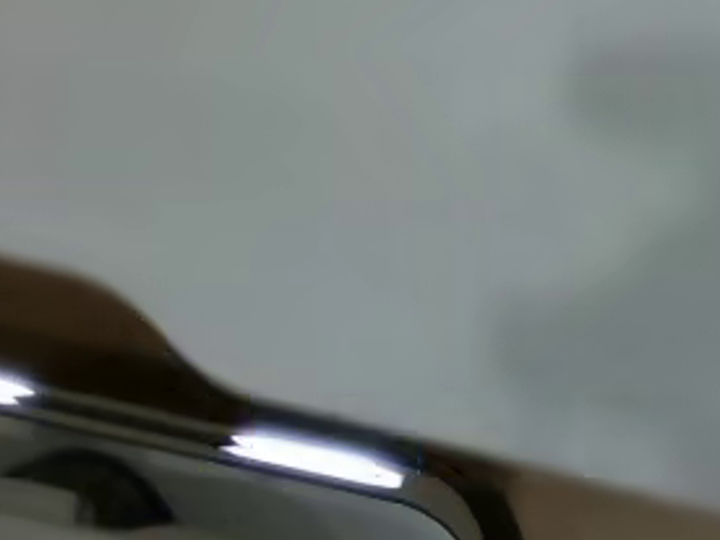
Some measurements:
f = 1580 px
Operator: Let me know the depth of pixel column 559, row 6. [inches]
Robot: 19.0 inches
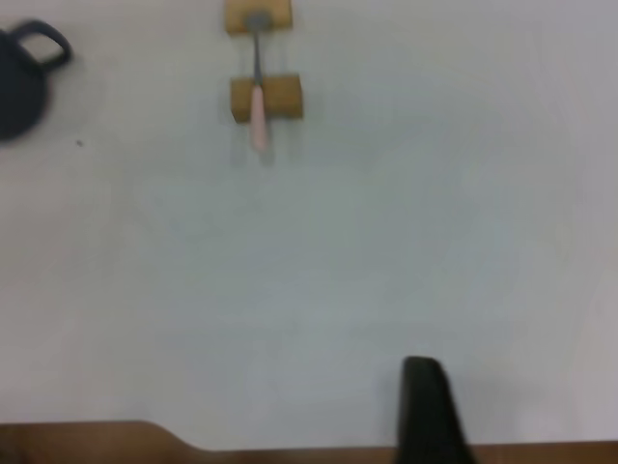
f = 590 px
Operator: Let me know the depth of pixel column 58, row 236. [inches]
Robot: 19.9 inches
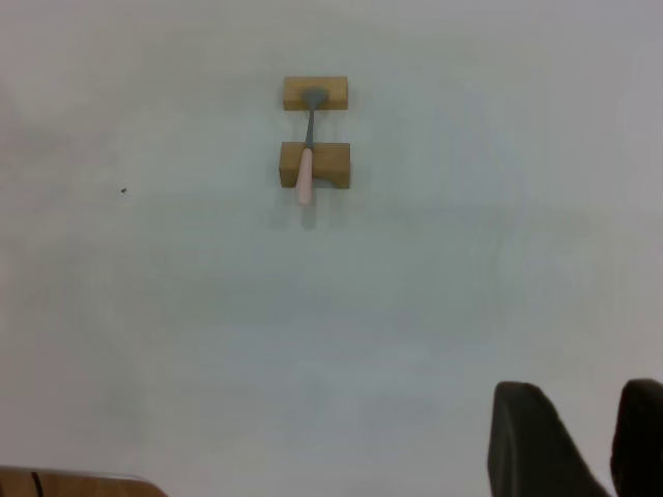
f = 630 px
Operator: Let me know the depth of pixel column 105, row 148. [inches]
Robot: 23.0 inches
